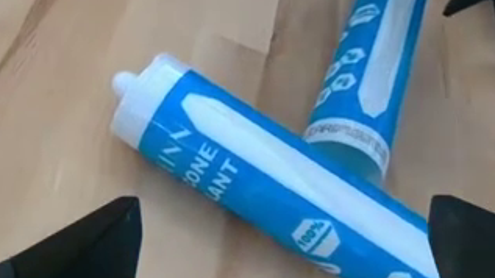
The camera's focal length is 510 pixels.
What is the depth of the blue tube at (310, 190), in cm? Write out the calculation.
Real size ≈ 4.5 cm
Edges: (277, 241), (330, 160)
Size in pixels = √((330 - 277)² + (241 - 160)²) = 97 px
Distance from the camera = focal length · real size / size in pixels = 510 · 4.5 / 97 = 23.7 cm
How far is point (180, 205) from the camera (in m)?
0.252
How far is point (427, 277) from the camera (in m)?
0.224
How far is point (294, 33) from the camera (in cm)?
34.6
